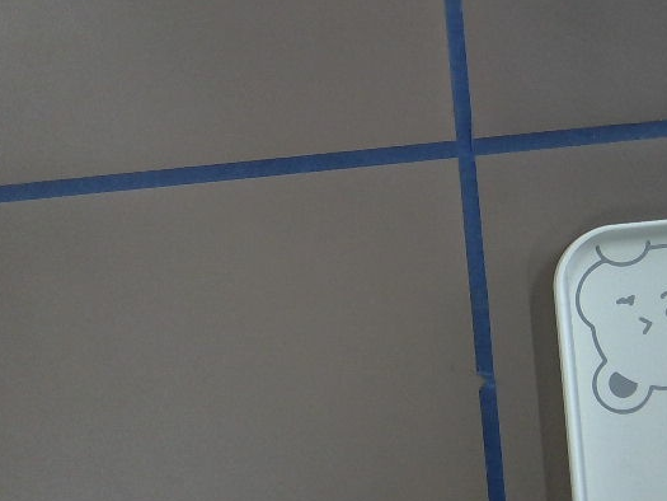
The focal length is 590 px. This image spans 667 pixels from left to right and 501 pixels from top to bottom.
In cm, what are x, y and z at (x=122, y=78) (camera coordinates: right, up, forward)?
(-12.3, 10.0, 34.6)

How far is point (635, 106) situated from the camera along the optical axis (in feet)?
1.11

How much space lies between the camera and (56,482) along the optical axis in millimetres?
350

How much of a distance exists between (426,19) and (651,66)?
0.432ft

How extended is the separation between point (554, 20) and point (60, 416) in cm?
36.9

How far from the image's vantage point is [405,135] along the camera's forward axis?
34.2 centimetres

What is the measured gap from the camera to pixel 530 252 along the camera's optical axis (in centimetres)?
34.1

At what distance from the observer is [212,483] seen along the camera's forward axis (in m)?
0.35

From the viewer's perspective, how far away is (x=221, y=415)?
0.35 m

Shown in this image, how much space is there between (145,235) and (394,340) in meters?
0.16

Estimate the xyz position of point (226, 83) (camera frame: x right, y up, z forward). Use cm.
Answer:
(-6.2, 9.7, 34.4)

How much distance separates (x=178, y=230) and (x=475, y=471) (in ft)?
0.73

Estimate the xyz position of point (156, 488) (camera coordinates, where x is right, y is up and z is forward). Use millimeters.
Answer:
(-104, -141, 349)

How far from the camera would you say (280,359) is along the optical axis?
0.35 meters

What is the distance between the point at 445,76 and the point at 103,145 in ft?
0.66

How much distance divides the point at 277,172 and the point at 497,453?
20.8cm

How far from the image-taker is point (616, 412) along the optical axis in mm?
338

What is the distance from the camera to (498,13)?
34.0cm
